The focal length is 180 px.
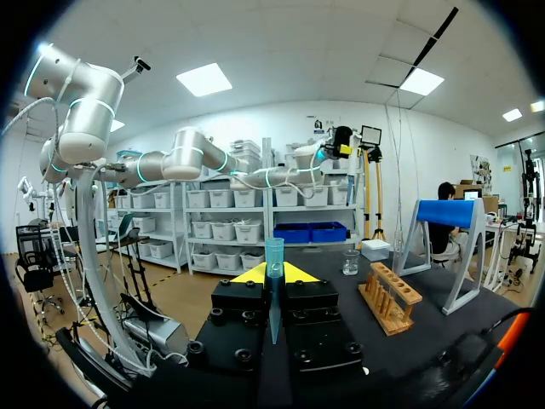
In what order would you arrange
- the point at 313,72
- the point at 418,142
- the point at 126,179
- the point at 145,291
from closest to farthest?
the point at 126,179
the point at 145,291
the point at 313,72
the point at 418,142

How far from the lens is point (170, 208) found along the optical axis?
2256mm

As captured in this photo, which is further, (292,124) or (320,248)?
(292,124)

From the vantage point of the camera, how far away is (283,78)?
204.5 cm

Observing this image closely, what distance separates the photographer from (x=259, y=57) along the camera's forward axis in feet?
5.26

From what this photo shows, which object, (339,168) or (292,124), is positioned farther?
(292,124)

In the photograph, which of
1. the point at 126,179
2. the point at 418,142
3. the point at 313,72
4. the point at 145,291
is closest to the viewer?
the point at 126,179

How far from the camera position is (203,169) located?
226.5cm

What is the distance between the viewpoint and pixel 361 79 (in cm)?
187.4

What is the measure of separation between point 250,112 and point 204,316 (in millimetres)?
2891

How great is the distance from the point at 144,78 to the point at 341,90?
2832 millimetres

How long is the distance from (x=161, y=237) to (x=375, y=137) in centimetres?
325.1

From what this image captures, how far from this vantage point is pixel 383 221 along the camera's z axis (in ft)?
7.79

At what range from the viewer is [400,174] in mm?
2357

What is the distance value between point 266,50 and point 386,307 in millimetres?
2261

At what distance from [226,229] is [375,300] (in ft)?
6.50

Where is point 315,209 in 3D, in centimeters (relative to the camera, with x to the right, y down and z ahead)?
(45.1, 11.7, 202.3)

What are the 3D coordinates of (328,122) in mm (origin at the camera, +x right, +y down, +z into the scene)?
(814, -1195, 2546)

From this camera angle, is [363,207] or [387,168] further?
[387,168]

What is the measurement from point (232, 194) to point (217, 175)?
1.041ft

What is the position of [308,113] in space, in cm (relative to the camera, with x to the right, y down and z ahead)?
(51.6, -134.6, 259.0)

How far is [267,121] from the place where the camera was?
2673mm

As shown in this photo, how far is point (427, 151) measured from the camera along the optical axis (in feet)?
7.48
